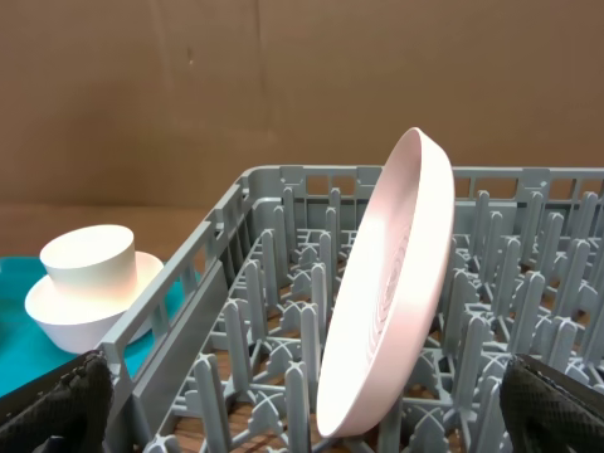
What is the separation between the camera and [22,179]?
716 mm

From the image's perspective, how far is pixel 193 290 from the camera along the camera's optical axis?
335mm

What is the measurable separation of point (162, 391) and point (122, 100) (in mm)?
491

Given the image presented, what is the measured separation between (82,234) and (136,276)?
0.210 feet

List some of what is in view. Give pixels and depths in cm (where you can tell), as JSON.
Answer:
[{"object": "plate", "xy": [390, 283]}, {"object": "cardboard wall", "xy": [157, 102], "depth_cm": 61.2}]

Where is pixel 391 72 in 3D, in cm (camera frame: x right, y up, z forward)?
(12.0, 20.6, 54.1)

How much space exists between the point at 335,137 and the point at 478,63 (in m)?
0.21

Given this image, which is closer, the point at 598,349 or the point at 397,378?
the point at 397,378

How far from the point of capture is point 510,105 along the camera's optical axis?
1.756 feet

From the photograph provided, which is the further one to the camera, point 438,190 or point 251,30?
point 251,30

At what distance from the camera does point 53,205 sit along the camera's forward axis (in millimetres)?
707

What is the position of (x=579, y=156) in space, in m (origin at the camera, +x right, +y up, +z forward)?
(0.377, 0.095, 0.547)

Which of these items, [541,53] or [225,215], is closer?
[225,215]

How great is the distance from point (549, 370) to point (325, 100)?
53.2cm

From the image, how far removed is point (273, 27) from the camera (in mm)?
539

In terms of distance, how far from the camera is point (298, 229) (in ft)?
1.69

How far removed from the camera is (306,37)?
1.764 feet

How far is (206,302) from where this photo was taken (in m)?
0.36
